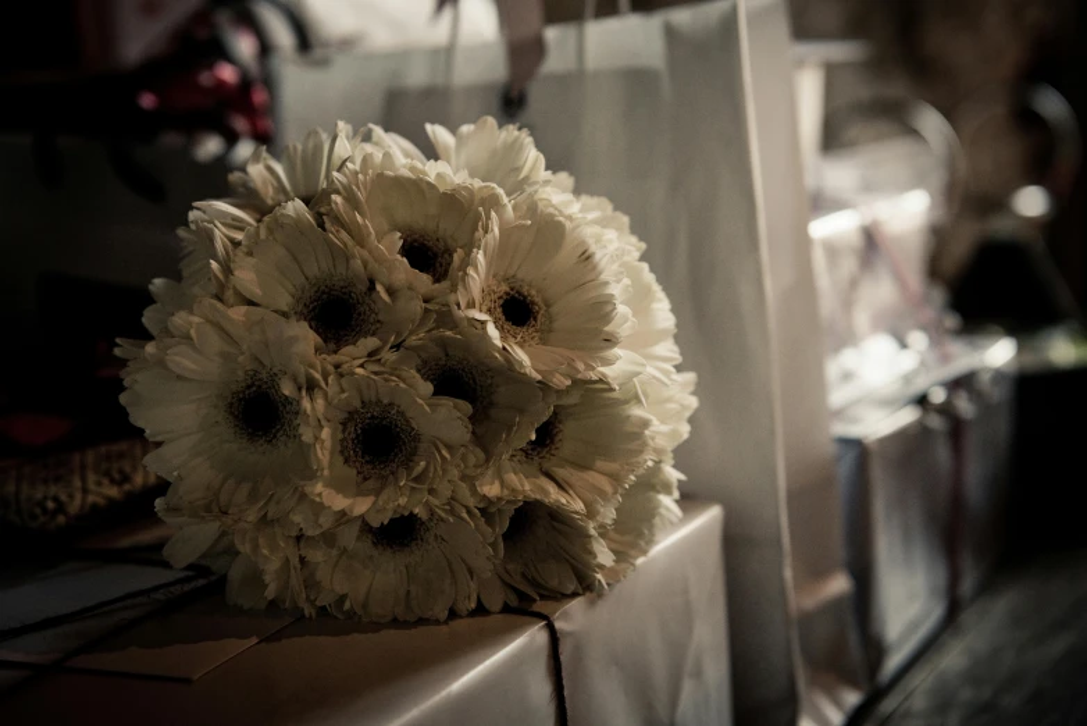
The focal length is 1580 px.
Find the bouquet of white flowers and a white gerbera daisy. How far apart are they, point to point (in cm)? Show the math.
Bouquet of white flowers: at (410, 381), depth: about 65.3 cm
White gerbera daisy: at (230, 408), depth: about 66.6 cm
Offset in the image plane: about 7.8 cm
Depth offset = 66.6 - 65.3 = 1.3 cm
Total distance = sqrt(offset in the image plane^2 + depth offset^2) = sqrt(7.8^2 + 1.3^2) = 7.9 cm
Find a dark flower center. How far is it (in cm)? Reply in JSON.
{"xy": [338, 310], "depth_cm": 67.1}
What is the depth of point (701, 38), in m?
0.809
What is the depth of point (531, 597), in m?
0.705
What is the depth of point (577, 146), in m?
0.857
